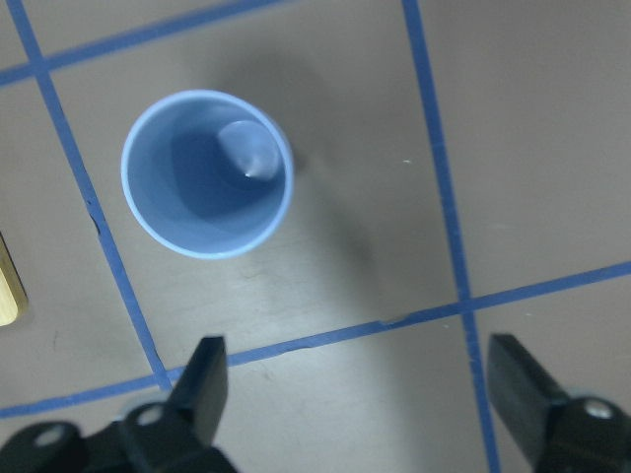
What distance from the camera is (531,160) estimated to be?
315mm

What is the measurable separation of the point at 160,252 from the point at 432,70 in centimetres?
22.7

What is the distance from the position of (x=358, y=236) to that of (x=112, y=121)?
0.186m

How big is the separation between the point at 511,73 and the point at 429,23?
6.3cm

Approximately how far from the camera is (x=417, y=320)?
347 millimetres

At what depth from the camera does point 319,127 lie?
31.1cm

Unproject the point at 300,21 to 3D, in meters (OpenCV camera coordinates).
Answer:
(-0.015, -0.136, 0.294)

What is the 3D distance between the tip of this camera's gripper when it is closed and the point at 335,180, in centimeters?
17.8

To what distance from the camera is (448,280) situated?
0.338m

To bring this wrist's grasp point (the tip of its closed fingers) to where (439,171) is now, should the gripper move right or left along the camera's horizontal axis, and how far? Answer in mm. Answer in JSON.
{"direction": "right", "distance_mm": 68}

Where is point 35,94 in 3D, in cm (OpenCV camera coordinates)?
(-19.3, -9.4, 30.7)

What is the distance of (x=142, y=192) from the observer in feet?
0.758

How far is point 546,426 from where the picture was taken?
10.7 cm

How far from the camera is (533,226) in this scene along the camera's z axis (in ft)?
1.072

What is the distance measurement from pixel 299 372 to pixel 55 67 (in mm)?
275

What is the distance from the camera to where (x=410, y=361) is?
0.355 m

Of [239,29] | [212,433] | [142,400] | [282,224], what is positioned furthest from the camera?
[142,400]

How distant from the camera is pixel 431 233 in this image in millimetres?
329

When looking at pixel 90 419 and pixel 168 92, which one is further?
pixel 90 419

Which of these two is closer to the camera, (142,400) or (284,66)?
(284,66)

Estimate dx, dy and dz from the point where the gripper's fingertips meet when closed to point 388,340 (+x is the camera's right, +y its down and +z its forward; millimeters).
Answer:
(38, 42, 192)

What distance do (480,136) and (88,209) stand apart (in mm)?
278

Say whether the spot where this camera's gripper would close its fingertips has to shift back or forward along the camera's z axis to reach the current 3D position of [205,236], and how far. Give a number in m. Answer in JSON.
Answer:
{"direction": "forward", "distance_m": 0.087}

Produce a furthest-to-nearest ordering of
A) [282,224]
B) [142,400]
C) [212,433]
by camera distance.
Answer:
1. [142,400]
2. [282,224]
3. [212,433]

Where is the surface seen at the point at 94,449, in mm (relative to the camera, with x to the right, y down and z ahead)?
(-49, 46, 98)

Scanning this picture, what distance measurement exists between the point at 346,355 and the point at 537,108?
22.1cm

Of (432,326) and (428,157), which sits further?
(432,326)
